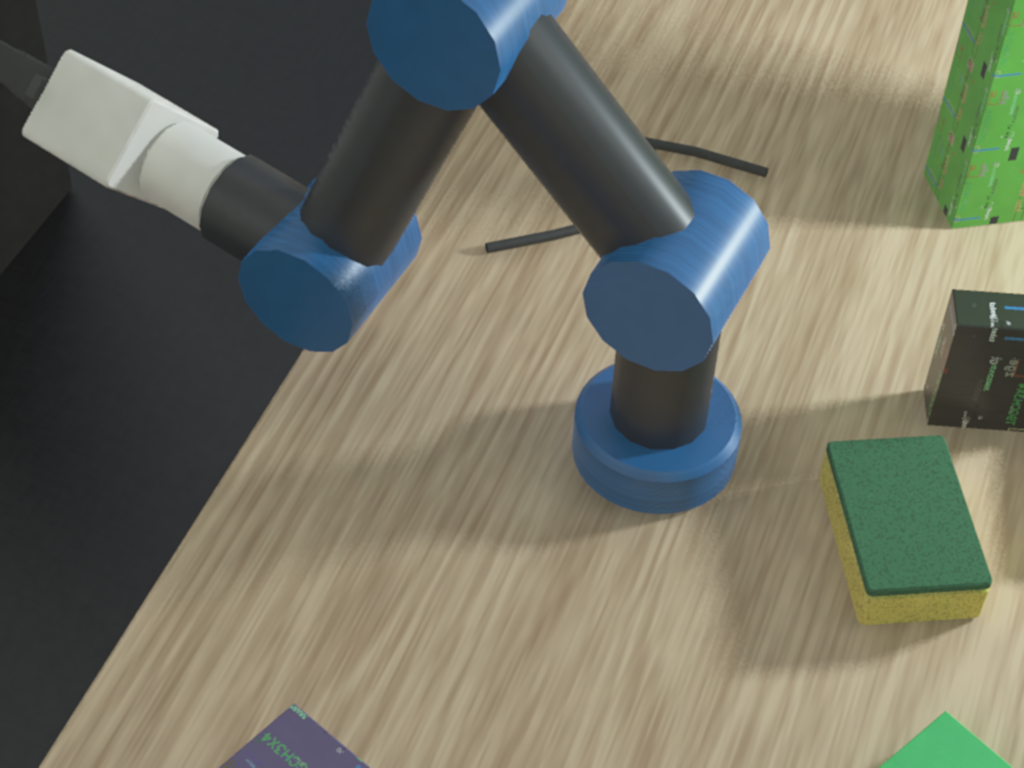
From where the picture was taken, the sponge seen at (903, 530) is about 960 millimeters away.
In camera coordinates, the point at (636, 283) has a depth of 891 millimeters.
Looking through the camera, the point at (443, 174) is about 1187 millimeters away.
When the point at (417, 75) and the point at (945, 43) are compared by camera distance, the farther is the point at (945, 43).
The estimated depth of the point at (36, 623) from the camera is 1823 millimeters.
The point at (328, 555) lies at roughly 978 millimeters from the camera.
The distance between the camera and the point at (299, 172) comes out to 2288 millimeters.
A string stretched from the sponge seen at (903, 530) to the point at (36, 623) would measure 1108 millimeters.
